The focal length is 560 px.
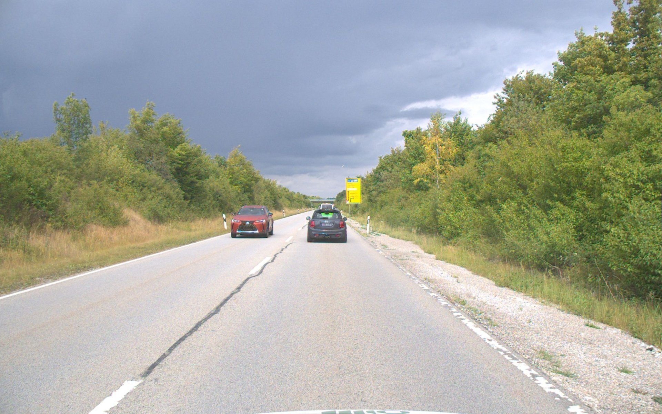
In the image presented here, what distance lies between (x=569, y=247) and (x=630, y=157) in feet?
6.98

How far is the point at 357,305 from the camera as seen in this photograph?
8.51 meters

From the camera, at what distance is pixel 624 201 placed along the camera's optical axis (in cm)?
1077

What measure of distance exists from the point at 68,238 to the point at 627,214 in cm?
1819

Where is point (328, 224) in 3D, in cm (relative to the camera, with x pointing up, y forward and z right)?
(-81, 2332, -33)

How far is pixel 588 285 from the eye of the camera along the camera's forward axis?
1087 centimetres

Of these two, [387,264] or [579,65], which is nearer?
[387,264]

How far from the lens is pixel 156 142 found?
39.2m

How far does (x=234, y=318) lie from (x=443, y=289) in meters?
4.45

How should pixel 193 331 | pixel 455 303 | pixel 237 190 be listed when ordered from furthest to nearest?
1. pixel 237 190
2. pixel 455 303
3. pixel 193 331

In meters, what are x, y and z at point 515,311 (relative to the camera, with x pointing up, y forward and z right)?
(-1.62, 8.78, 2.83)

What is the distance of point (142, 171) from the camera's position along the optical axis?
35139 millimetres

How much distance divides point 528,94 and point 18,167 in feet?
73.1

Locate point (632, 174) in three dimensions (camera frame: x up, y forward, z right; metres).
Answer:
(0.54, 10.88, 5.79)

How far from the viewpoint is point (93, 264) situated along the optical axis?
14.4 m

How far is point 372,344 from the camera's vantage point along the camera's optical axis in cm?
615

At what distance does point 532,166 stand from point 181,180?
101ft

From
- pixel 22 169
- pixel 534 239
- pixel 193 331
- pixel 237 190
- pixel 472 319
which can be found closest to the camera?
pixel 193 331

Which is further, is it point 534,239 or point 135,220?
point 135,220

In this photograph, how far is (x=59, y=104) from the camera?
28103mm

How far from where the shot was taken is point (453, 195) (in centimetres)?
2481

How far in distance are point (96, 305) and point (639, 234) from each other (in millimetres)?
8914
